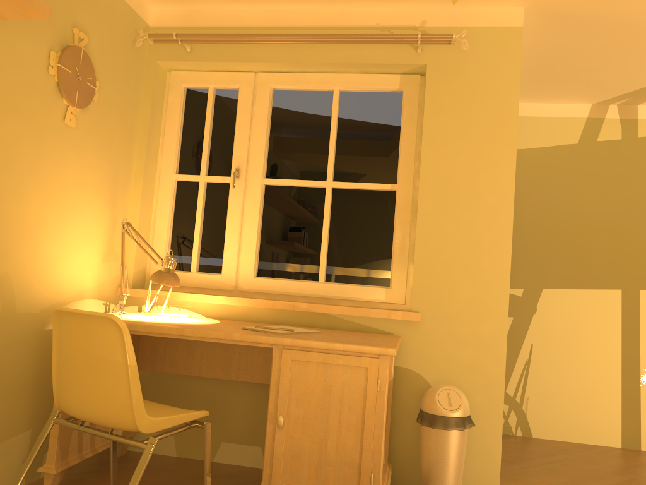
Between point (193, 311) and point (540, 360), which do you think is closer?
point (193, 311)

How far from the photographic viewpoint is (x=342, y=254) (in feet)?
9.82

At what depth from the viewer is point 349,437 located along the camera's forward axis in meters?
2.08

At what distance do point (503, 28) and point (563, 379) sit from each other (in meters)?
2.44

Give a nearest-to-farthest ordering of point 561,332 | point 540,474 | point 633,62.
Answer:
point 540,474 → point 633,62 → point 561,332

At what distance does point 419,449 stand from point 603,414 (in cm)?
188

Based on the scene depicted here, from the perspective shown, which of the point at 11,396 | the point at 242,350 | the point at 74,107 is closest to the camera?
the point at 11,396

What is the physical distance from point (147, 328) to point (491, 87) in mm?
1987

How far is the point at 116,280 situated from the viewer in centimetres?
295

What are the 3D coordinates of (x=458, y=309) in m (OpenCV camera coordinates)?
(0.66, 0.32, 2.72)

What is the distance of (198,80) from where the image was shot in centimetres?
319

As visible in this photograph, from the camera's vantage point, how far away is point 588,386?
388 centimetres

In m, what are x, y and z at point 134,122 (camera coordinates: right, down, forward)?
(-1.02, -0.65, 3.03)

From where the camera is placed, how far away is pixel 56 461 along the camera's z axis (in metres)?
2.27

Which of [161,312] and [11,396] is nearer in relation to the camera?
[11,396]

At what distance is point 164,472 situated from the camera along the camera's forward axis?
8.63ft

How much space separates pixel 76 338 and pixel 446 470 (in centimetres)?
159

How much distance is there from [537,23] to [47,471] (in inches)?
123

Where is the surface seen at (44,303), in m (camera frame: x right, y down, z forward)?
(-1.19, 0.26, 2.39)

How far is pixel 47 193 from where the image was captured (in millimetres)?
2364

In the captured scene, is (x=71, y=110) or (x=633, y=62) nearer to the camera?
(x=71, y=110)

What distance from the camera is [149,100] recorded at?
3.09m

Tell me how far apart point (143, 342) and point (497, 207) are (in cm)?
191
